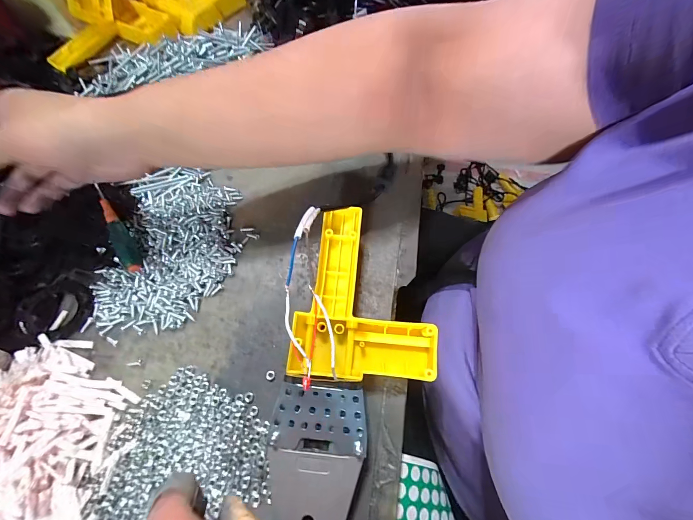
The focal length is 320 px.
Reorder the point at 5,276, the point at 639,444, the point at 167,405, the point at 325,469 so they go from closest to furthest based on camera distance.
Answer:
the point at 639,444 → the point at 325,469 → the point at 167,405 → the point at 5,276

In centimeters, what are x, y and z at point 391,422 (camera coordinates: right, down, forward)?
(3.5, 12.8, 24.8)

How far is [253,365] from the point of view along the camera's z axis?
0.887 feet

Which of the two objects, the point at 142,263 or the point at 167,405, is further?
the point at 142,263

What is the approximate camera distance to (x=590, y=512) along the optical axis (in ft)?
0.50

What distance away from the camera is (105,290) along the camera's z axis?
0.965 ft

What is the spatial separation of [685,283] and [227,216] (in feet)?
1.12

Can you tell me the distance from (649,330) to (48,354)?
1.362 ft

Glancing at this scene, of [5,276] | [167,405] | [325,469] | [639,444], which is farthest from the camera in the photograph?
[5,276]

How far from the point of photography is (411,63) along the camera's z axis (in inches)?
8.62

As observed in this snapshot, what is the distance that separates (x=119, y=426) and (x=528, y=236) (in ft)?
1.12

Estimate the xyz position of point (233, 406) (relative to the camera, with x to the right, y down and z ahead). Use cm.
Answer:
(-9.1, 11.8, 25.4)

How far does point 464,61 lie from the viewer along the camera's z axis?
8.00 inches

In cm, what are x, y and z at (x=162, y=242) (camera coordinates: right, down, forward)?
(-18.0, -1.7, 30.7)

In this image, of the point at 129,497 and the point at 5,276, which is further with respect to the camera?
the point at 5,276

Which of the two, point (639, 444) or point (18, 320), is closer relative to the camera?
point (639, 444)

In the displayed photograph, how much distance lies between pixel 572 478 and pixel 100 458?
313mm

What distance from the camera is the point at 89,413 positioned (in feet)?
0.81

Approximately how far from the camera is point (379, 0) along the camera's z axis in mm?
440

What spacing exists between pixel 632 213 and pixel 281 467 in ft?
0.87

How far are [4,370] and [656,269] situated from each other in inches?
17.94

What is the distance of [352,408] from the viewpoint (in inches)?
8.99

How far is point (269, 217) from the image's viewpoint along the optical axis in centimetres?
32.9
